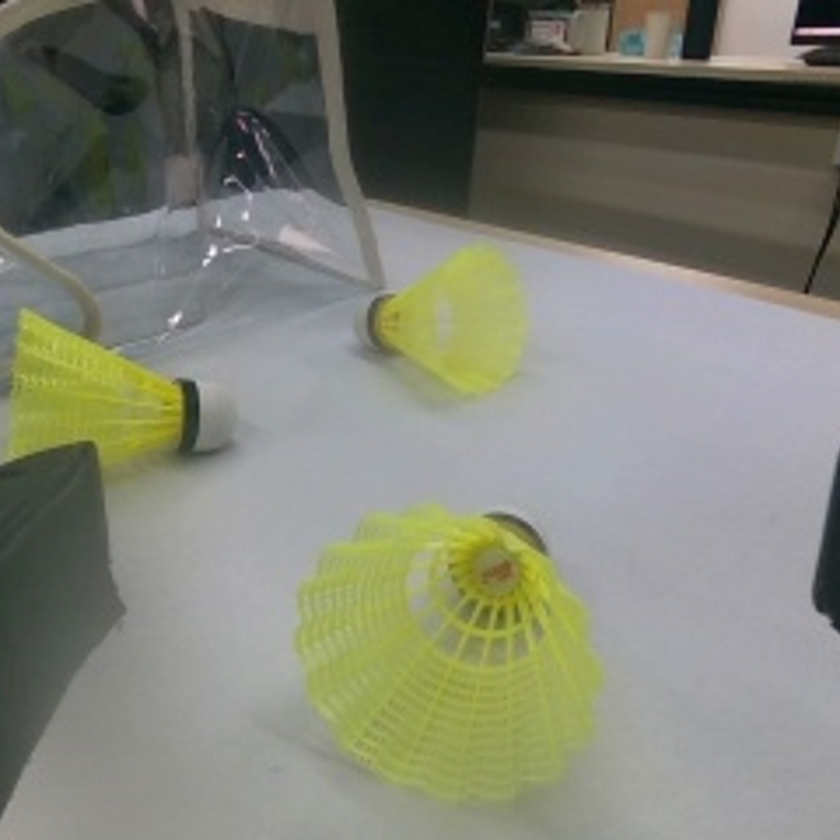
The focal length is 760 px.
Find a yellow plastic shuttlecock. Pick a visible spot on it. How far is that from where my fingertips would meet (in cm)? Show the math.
Where the fingertips would meet: at (454, 463), depth ≈ 11.2 cm
Yellow plastic shuttlecock: at (442, 645), depth ≈ 19.3 cm
Ahead = object depth − fingertip depth = 19.3 − 11.2 = 8.1 cm
Right of the fingertips ≈ 0.3 cm
Down from the fingertips ≈ 5.1 cm
Distance = √(ahead² + right² + down²) = √(8.1² + 0.3² + 5.1²) = 9.6 cm
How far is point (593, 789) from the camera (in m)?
0.16
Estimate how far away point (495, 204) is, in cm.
205.7
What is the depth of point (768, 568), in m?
0.23
